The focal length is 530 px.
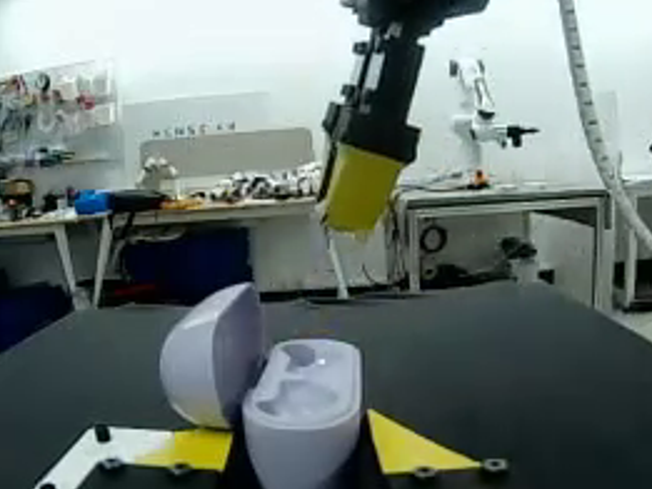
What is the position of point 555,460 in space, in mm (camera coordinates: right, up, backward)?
(145, -138, -292)

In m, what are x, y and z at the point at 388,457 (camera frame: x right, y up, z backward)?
(0.011, -0.038, -0.088)

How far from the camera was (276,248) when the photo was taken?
124.44 inches

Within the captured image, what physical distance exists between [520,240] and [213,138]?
195.6 centimetres

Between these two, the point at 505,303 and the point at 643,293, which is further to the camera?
the point at 643,293

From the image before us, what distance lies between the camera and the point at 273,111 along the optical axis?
10.042 ft

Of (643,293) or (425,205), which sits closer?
(425,205)

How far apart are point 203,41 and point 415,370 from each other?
302.4 centimetres

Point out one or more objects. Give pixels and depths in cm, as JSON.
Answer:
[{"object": "lid", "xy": [216, 350], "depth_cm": 10.4}]

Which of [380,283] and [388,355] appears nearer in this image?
[388,355]

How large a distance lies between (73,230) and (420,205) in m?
2.038

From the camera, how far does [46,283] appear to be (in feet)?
9.897

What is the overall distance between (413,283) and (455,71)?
115.4cm

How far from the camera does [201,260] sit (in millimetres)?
2819

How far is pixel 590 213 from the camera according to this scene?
2.397 metres

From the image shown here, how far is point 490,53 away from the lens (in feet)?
9.775

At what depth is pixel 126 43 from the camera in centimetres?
302.8

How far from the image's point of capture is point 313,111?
3.058m
